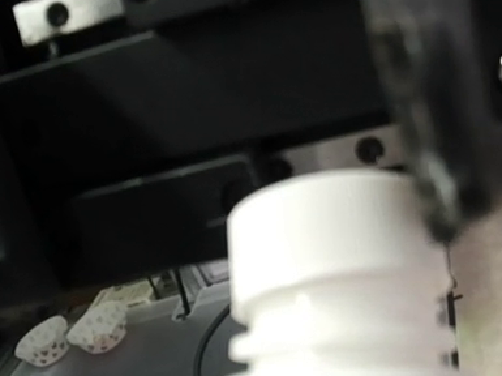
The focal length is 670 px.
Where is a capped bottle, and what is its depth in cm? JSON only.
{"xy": [344, 304], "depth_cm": 6.9}
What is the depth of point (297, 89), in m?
0.120
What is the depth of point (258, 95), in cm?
12.1
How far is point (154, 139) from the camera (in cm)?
12.4
